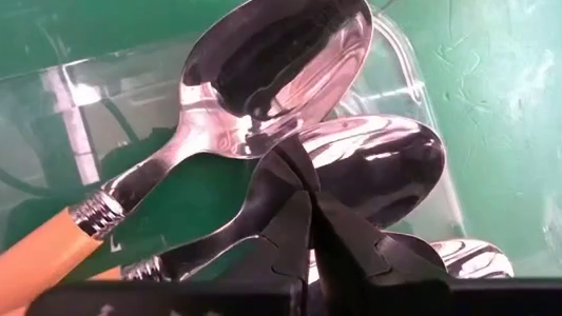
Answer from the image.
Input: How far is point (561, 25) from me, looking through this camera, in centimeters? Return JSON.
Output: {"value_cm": 14.8}
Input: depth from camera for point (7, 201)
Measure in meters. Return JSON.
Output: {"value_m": 0.095}
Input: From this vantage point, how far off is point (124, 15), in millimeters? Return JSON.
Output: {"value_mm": 102}
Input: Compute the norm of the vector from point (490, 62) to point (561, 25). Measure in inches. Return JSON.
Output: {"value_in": 1.7}
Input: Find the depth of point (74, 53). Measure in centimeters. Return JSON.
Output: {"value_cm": 9.9}
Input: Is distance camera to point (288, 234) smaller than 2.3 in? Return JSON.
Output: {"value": false}
